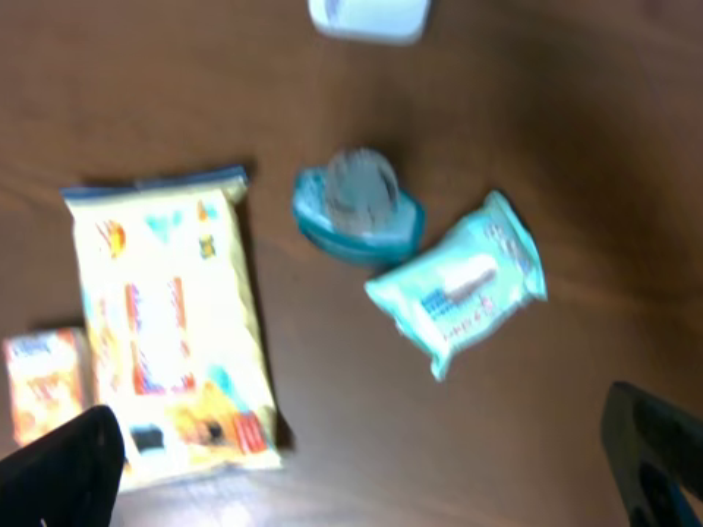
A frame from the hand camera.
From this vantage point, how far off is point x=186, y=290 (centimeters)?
32.8 centimeters

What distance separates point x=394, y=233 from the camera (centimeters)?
23.1 centimeters

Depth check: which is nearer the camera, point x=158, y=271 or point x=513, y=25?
point x=158, y=271

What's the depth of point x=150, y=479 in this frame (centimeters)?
33.8 centimeters

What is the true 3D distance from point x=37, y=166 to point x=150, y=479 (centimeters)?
25.4 centimeters

